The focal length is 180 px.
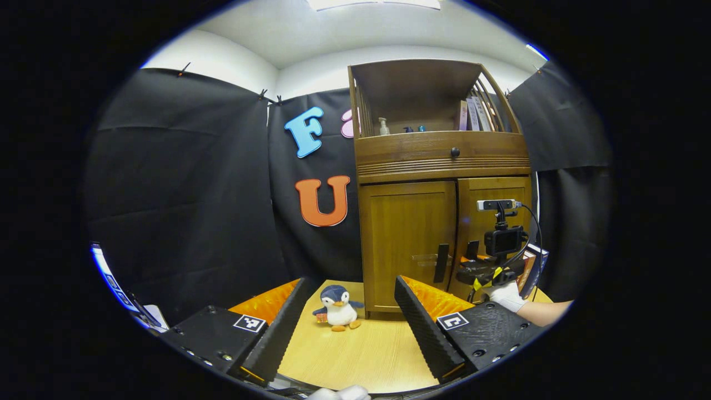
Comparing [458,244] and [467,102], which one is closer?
[458,244]

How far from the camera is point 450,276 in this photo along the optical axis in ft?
1.453

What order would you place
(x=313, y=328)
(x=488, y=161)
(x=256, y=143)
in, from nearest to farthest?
(x=488, y=161), (x=313, y=328), (x=256, y=143)

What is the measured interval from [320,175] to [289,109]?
0.569 m

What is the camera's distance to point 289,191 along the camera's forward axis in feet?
3.078

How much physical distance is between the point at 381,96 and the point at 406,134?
0.452 m

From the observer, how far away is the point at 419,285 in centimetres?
12.1

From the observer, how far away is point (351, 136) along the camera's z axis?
35.03 inches

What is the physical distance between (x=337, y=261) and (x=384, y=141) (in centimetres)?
74.0

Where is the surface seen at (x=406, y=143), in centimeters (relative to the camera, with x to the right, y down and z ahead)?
(14.6, -18.2, 44.2)

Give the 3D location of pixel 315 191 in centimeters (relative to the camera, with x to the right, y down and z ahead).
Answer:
(-19.7, -6.9, 92.5)

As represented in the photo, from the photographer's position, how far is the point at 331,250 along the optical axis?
3.023 feet

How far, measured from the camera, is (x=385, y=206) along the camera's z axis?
0.472 metres

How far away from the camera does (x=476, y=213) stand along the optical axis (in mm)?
398

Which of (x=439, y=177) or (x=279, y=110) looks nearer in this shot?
(x=439, y=177)

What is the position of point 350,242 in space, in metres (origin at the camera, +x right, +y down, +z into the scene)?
(-0.011, 0.233, 0.901)

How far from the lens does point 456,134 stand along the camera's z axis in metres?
0.397

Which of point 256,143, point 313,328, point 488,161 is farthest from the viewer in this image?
point 256,143

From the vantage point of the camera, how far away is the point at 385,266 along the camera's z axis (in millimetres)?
495

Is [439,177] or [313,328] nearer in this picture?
[439,177]

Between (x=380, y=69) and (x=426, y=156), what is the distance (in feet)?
1.539

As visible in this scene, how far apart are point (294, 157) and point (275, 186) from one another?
215 millimetres

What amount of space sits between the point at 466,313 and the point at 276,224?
1.029 meters
